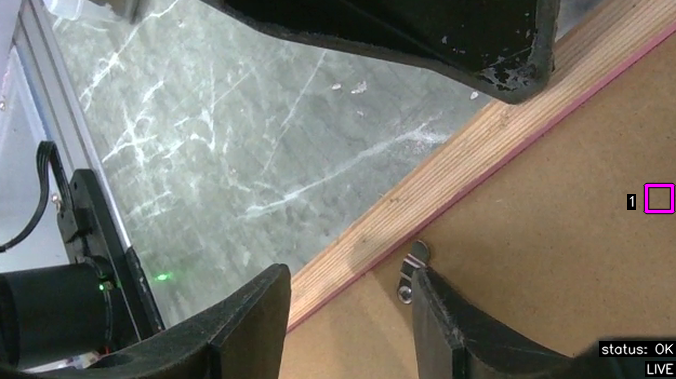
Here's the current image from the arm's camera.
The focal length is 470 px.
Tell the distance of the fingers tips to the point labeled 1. 8.7 cm
